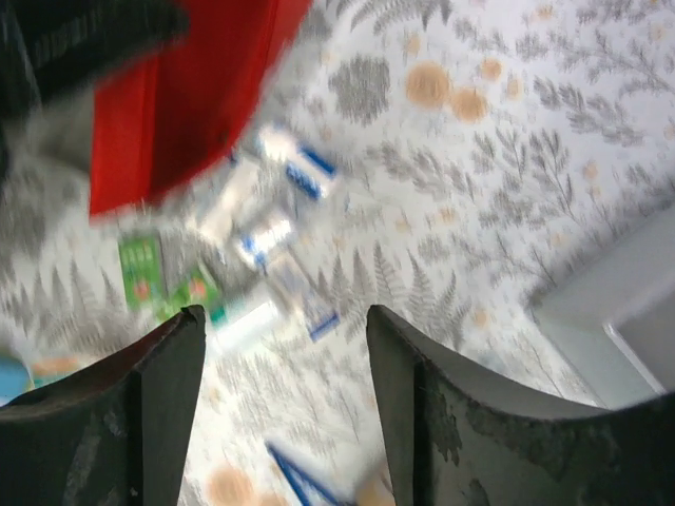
Q: right shift needed to reach the packet near (x=139, y=248)?
A: no
Q: Determine if the end effector, advanced 40 cm along its pointing direction, would still be short of the packet near (x=139, y=248).
A: no
Q: The red pouch near (x=176, y=104) is on the left or the right of the end effector?
A: left
Q: Looking at this photo, what's the depth of the red pouch near (x=176, y=104)? Use centimetres.
A: about 22.8 cm
